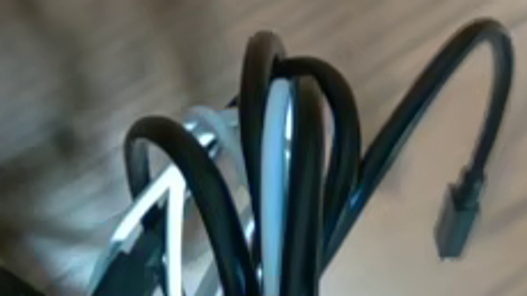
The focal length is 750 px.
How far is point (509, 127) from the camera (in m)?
0.249
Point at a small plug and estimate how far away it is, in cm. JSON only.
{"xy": [461, 200], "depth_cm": 24.5}
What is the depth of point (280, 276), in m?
0.088
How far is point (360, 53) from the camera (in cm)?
20.8
